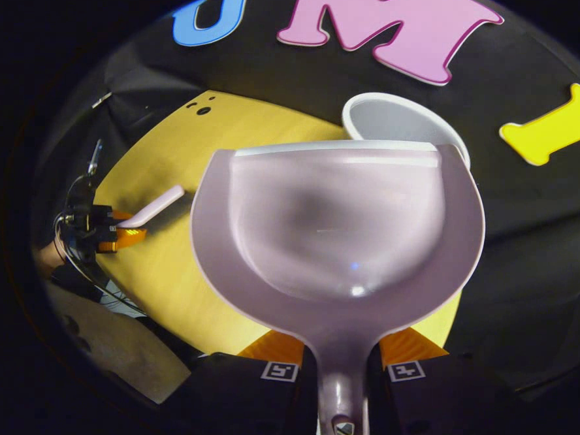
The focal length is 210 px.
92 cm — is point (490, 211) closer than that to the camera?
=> Yes.
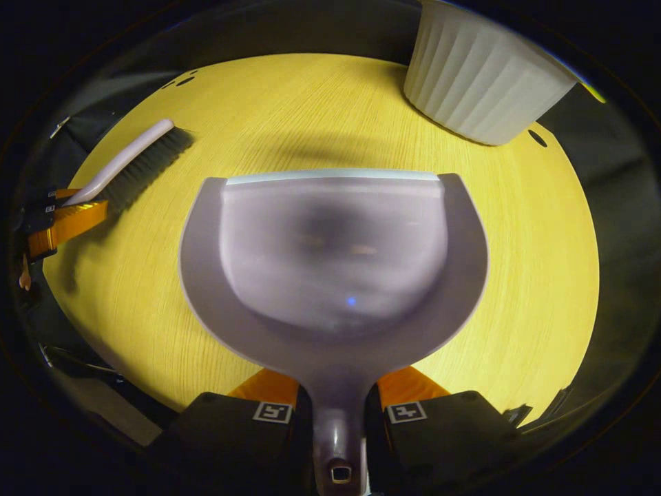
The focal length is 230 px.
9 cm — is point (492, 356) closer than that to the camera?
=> No.
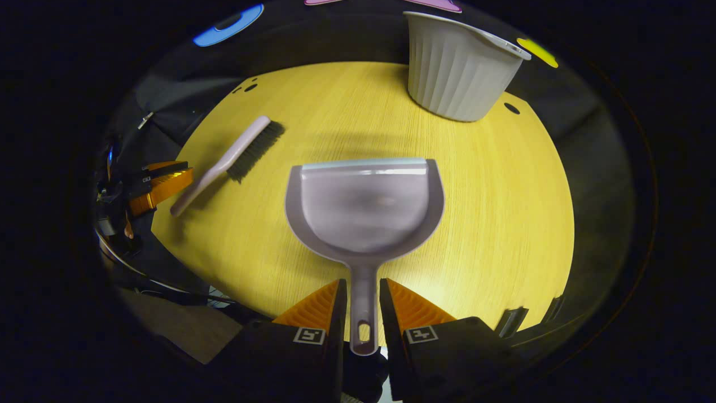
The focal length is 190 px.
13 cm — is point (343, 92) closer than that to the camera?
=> No.
